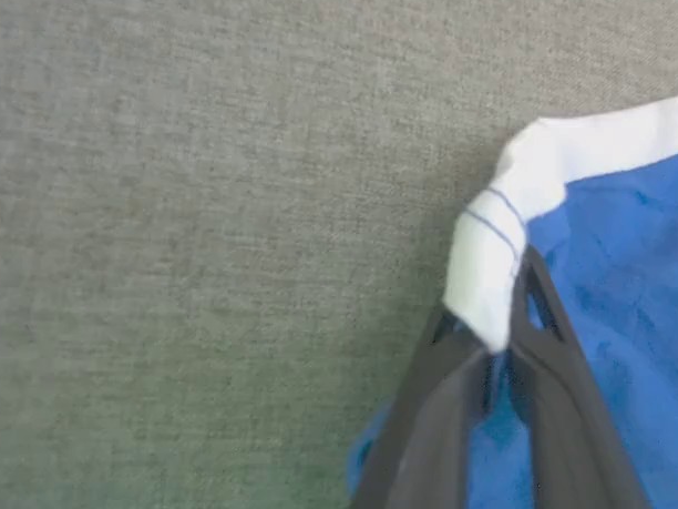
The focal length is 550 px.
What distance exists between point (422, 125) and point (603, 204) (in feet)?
0.157

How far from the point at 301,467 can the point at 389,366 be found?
0.025 m

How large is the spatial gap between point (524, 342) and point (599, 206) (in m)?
0.061

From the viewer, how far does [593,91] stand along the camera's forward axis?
130 millimetres

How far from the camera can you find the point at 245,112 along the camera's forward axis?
0.381 ft

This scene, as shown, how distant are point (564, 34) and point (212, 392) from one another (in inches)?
4.63

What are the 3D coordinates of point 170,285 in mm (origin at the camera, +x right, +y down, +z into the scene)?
(-30, 5, 111)

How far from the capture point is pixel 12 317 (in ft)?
0.349

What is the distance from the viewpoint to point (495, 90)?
0.411ft

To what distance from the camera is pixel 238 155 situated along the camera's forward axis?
0.376 feet

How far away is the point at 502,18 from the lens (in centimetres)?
12.8

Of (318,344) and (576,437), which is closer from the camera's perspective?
(576,437)

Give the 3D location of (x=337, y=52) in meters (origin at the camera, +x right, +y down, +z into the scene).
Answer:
(-0.001, -0.045, 0.121)

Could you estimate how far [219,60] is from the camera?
0.383 ft

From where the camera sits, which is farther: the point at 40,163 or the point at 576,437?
the point at 40,163

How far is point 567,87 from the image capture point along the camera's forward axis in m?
0.129

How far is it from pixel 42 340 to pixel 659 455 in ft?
0.388

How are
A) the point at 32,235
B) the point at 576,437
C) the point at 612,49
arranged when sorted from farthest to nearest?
the point at 612,49, the point at 32,235, the point at 576,437

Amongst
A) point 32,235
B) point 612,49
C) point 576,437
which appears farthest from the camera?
point 612,49

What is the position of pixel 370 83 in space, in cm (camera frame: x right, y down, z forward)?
(0.7, -3.8, 12.1)

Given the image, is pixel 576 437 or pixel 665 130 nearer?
pixel 576 437

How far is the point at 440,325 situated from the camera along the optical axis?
0.085 meters

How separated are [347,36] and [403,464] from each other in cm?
9.3
